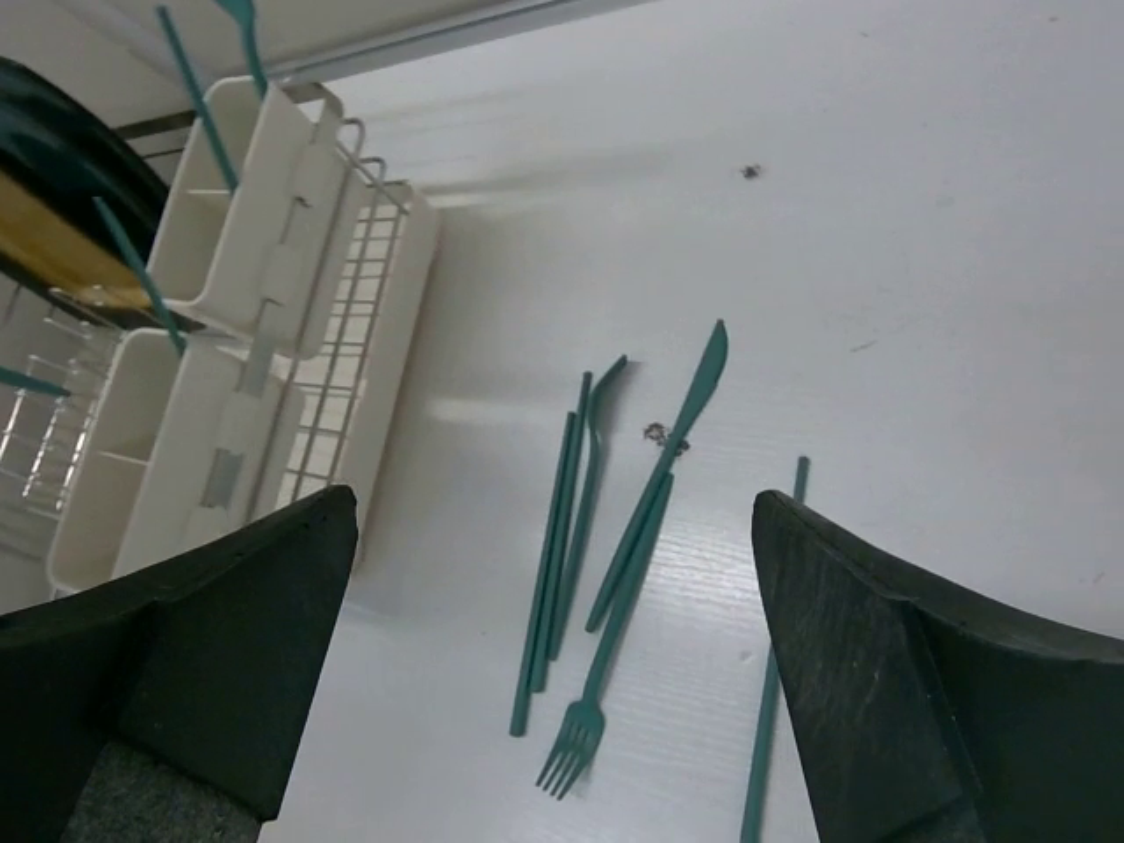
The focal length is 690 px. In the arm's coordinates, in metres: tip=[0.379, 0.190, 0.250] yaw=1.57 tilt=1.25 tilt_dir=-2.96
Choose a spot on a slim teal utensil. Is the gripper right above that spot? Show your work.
Slim teal utensil: pixel (705, 381)
Where the gripper would land: (789, 589)
Offset right in the picture ≈ -0.035 m
Offset up in the picture ≈ 0.114 m
Picture right, in the arm's axes = (cos(yaw), sin(yaw)) = (cos(1.57), sin(1.57)) = (0.001, 1.000)
Picture up, in the arm's axes = (-sin(yaw), cos(yaw)) = (-1.000, 0.001)
Move = offset right × picture right + offset up × picture up = -0.035 × (0.001, 1.000) + 0.114 × (-1.000, 0.001) = (-0.114, -0.035) m
New position = tip + move = (0.379, 0.190) + (-0.114, -0.035) = (0.265, 0.155) m
Distance to move = √((-0.114)² + (-0.035)²) = 0.119 m
Lined up (within 0.02 m)? 0.119 ≥ 0.02, so no
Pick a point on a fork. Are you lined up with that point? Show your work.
Fork: pixel (583, 724)
Where the gripper would land: (789, 589)
Offset right in the picture ≈ -0.114 m
Offset up in the picture ≈ -0.066 m
Picture right, in the arm's axes = (cos(yaw), sin(yaw)) = (cos(1.57), sin(1.57)) = (0.001, 1.000)
Picture up, in the arm's axes = (-sin(yaw), cos(yaw)) = (-1.000, 0.001)
Move = offset right × picture right + offset up × picture up = -0.114 × (0.001, 1.000) + (-0.066) × (-1.000, 0.001) = (0.066, -0.114) m
New position = tip + move = (0.379, 0.190) + (0.066, -0.114) = (0.445, 0.076) m
Distance to move = √(0.066² + (-0.114)²) = 0.132 m
Lined up (within 0.02 m)? 0.132 ≥ 0.02, so no
